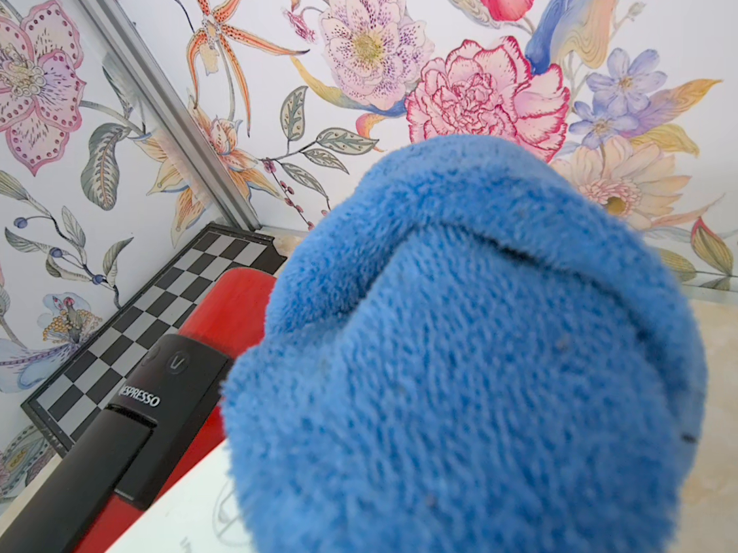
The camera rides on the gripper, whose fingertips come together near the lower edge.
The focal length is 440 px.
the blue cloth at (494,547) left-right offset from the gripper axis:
right by 0.012m
